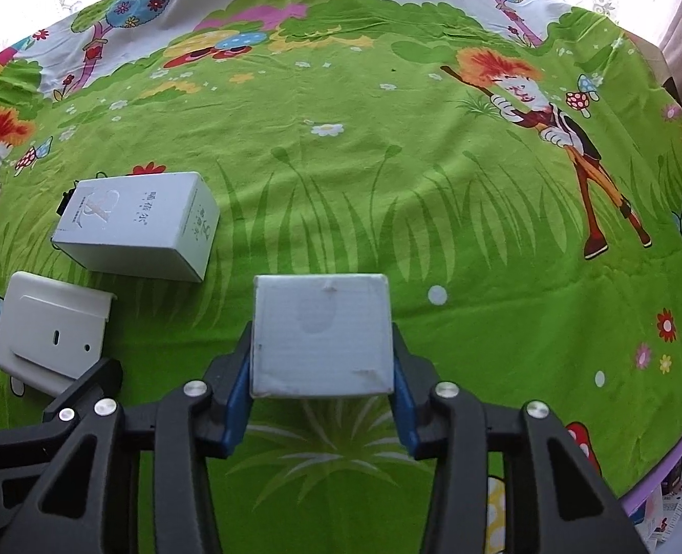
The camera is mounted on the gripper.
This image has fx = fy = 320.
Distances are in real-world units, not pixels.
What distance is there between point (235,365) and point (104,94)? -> 13 in
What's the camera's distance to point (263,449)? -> 5 in
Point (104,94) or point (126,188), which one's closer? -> point (126,188)
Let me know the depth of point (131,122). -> 8 in
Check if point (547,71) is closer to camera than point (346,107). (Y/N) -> N
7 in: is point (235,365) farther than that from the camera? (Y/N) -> N
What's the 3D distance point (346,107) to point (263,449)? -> 8 in
